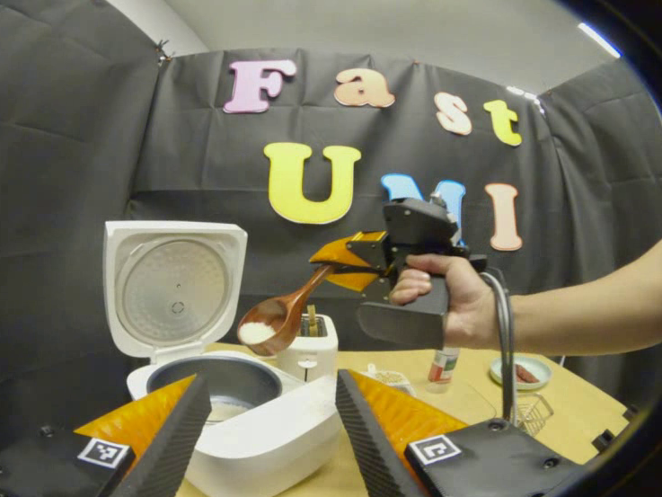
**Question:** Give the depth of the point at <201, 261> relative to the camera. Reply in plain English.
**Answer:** 45.3 centimetres or so.

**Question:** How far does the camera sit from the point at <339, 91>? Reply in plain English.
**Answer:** The depth is 106.0 centimetres.

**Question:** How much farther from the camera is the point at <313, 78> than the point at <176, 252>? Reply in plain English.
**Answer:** 65.1 centimetres farther.

